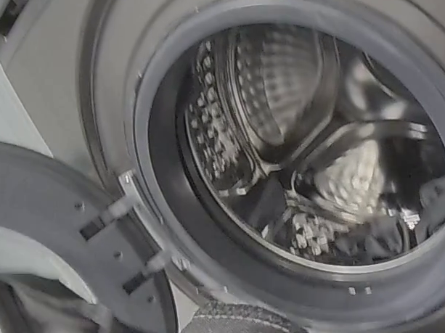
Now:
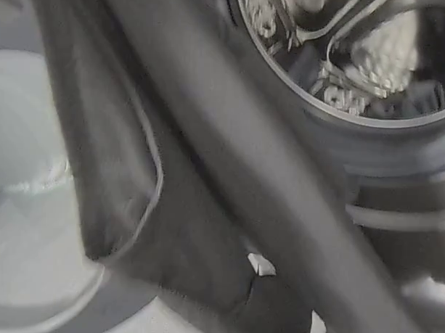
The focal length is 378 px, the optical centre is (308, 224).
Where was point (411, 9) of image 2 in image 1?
[370, 139]
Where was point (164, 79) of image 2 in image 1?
moved
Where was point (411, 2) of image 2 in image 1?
[368, 134]
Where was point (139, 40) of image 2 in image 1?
moved
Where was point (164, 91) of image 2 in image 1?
moved
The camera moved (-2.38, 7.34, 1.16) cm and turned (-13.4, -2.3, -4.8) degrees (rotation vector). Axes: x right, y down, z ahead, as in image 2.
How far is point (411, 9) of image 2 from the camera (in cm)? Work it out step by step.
Match in image 1: (370, 139)
Lens distortion: too large to triangulate
Depth by eye ≈ 52.2 cm
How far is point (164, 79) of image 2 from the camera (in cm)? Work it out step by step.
Match in image 1: it moved, so can't triangulate
Depth by eye ≈ 20.7 cm
